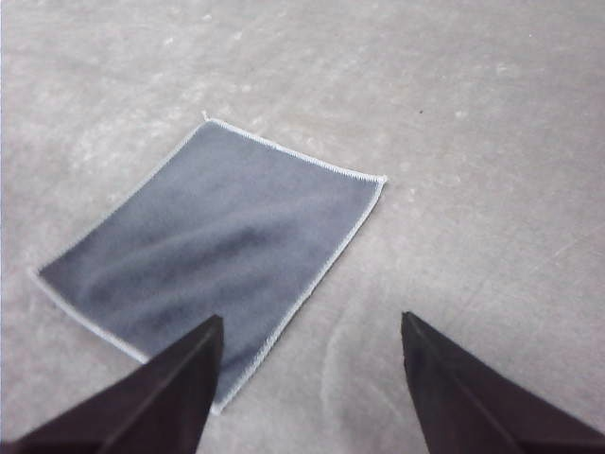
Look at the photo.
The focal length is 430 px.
(1) For this image, is the camera closer to point (250, 372) or not, when compared with point (260, 203)? Yes or no?
Solution: yes
(2) Point (250, 372) is how far from point (226, 408)?
Solution: around 2.9cm
(3) Tell me: point (153, 236) or point (284, 371), which is nearer the camera?
Solution: point (284, 371)
(4) What distance separates point (226, 408) from the camera?
Solution: around 30.6cm
(5) Need depth of point (554, 394) from the camera.
Solution: around 28.4cm
(6) From the camera, how far is point (358, 77)?
Solution: around 51.3cm
(7) Measure the straight-line distance from point (284, 371) to point (153, 236).
Solution: around 18.1cm
(8) What is the true 3D distance from point (554, 394) to point (358, 77)?
Solution: around 38.3cm
